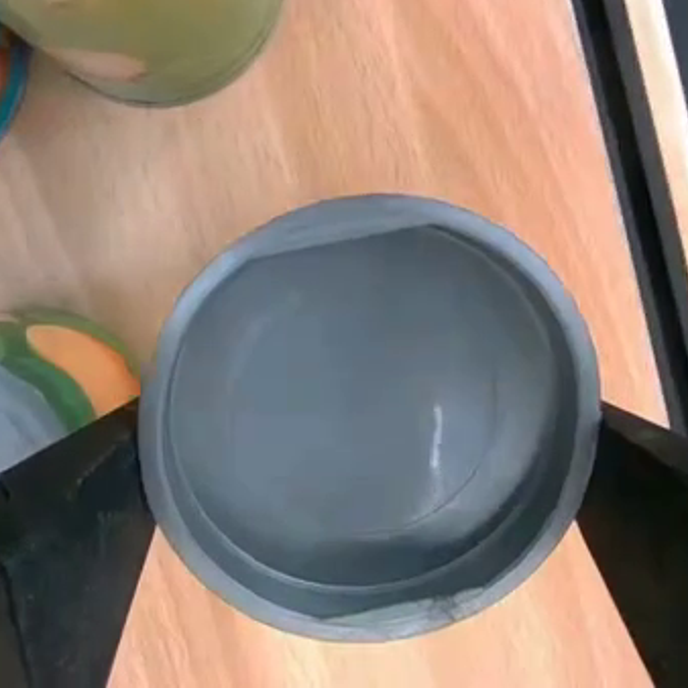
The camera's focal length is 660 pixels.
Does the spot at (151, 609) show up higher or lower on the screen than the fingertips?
lower
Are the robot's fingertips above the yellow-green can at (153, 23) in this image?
no
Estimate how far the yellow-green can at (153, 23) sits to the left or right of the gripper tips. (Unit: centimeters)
4.0 cm left
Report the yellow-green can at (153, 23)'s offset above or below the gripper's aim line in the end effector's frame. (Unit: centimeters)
6.4 cm up
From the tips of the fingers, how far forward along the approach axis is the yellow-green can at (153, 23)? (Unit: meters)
0.030 m
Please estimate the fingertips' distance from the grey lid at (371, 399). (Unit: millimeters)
10 mm
